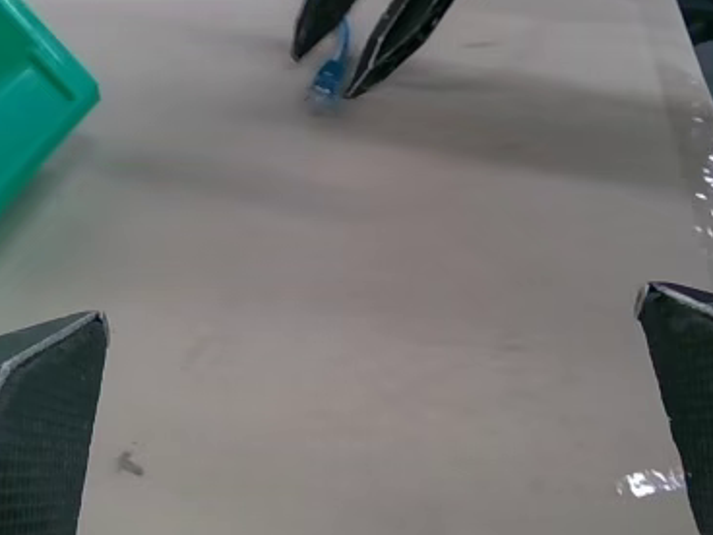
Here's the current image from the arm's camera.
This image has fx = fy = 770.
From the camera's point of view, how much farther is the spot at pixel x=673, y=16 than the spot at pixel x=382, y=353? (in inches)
8.2 in.
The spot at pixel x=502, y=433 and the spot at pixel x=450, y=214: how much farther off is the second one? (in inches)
3.0 in.
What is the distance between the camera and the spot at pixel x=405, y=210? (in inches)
10.8 in.
